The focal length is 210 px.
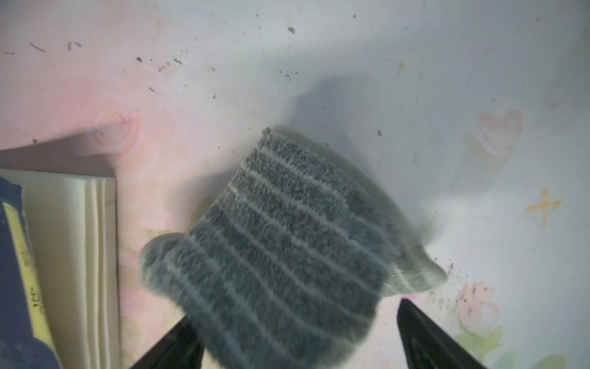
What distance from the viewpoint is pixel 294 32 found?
145mm

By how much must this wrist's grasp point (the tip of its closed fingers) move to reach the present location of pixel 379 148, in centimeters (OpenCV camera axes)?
(6.2, -7.7, 5.7)

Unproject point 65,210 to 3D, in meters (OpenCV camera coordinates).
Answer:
(-0.173, 0.016, 0.156)

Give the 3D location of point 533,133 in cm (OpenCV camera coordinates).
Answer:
(17.5, -3.7, 15.2)

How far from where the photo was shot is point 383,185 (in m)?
0.155

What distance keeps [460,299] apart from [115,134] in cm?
29.0

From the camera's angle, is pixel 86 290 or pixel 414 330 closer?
pixel 414 330

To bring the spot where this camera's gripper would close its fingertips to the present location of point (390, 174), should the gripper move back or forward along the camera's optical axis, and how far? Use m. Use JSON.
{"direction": "forward", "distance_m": 0.059}

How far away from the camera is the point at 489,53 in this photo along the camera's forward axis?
0.146 m

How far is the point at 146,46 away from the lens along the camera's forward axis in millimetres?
145

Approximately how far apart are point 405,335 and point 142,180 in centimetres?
18.5

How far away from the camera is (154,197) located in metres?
0.156

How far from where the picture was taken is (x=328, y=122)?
15.1 centimetres

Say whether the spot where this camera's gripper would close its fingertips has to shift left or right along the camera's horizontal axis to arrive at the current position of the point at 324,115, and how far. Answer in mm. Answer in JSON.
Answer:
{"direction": "right", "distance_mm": 21}

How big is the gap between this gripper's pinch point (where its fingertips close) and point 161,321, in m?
0.138

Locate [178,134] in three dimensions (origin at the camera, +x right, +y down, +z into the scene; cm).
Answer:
(-8.5, -3.7, 15.2)

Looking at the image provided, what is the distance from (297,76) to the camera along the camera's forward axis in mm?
148

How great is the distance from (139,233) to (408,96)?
22.2 centimetres

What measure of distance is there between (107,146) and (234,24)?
124 mm

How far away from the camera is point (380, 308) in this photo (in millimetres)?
165

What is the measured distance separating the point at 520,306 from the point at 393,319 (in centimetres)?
10.1

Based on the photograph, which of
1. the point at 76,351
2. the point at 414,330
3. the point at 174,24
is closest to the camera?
the point at 414,330

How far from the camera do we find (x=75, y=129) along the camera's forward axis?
0.151m

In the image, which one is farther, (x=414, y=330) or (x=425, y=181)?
(x=425, y=181)

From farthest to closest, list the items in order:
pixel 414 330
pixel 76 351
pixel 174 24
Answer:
pixel 76 351 → pixel 174 24 → pixel 414 330

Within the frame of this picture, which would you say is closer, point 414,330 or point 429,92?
point 414,330

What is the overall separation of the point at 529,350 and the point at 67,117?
0.397 metres
